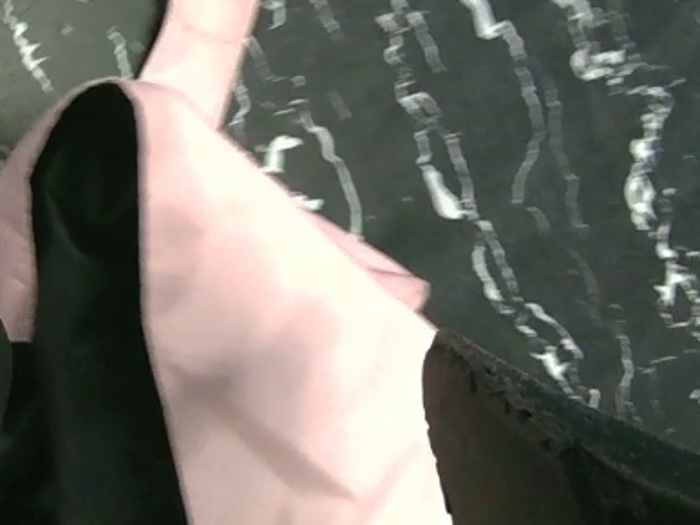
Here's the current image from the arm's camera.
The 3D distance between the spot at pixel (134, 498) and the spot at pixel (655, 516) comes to 5 in.
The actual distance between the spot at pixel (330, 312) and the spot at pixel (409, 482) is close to 2 in.
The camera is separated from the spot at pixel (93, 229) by 7 in.
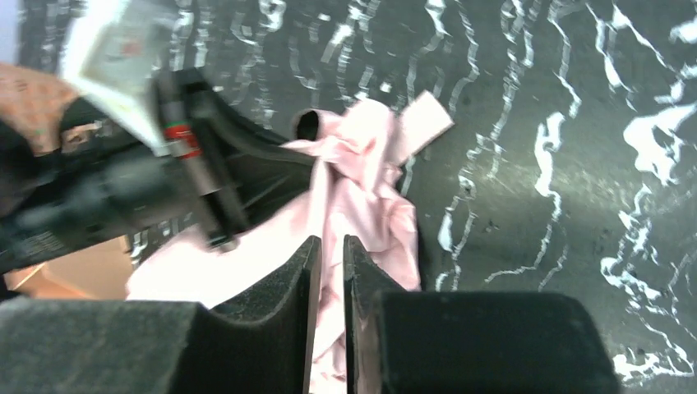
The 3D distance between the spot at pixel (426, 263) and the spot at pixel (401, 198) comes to 2 in.
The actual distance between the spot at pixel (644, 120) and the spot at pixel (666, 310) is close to 4 in.
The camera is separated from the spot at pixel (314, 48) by 12 in.
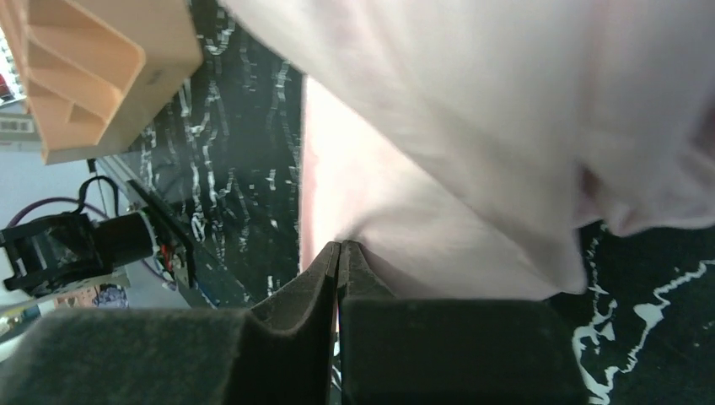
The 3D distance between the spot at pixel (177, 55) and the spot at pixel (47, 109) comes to 10 in.
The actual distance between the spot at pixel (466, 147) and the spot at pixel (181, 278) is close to 17 in.
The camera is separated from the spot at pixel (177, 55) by 11 in.
